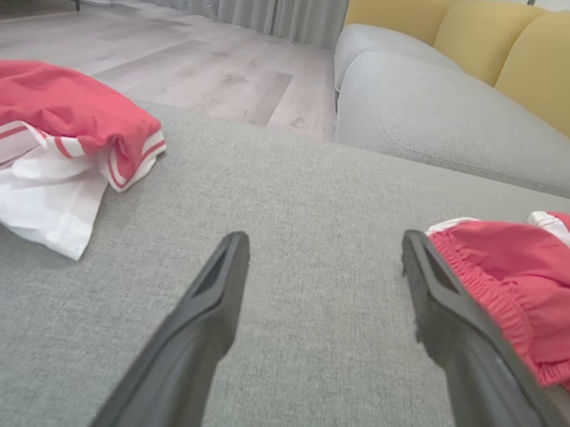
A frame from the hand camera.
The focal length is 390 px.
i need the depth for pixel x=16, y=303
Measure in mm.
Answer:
Looks like 196 mm.
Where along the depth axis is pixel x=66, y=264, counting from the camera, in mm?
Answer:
Depth: 219 mm.
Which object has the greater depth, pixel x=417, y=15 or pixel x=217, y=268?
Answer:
It's pixel x=417, y=15.
